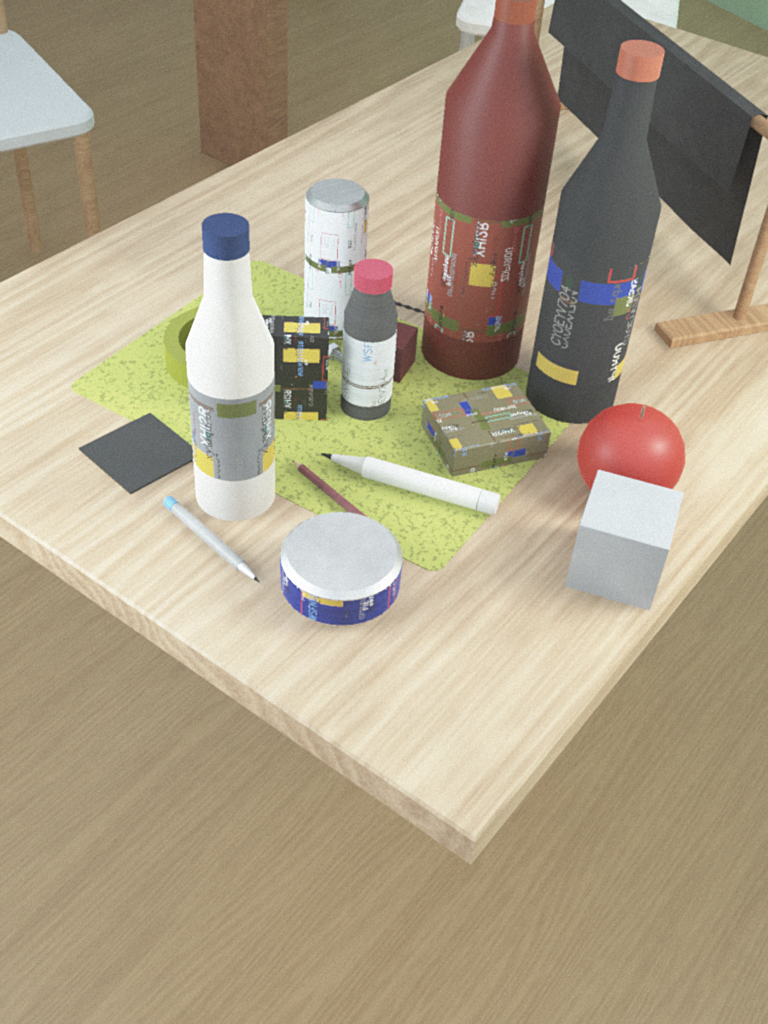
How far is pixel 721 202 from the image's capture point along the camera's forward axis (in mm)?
1113

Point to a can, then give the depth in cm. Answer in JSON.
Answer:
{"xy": [333, 247], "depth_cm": 98.6}

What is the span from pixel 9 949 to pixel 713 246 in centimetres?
111.6

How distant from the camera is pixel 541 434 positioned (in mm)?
934

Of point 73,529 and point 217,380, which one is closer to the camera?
point 217,380

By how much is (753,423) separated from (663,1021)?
0.768 metres

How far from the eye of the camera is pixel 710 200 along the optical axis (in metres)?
1.128

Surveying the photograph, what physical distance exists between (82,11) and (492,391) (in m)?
2.979

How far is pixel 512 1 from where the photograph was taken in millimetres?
832

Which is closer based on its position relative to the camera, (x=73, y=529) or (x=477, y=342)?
(x=73, y=529)

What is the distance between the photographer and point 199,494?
34.70 inches

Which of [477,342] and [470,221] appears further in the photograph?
[477,342]

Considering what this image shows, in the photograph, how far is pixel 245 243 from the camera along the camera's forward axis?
0.745m

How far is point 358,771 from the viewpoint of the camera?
0.742m

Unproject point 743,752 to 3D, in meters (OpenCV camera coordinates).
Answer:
(0.507, 0.339, 1.664)

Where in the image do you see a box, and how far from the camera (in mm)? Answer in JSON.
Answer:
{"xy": [484, 429], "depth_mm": 932}

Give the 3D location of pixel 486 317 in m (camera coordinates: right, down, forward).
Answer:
(0.085, -0.162, 0.980)

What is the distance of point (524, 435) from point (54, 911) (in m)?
0.901

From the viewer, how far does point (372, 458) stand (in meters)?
0.917
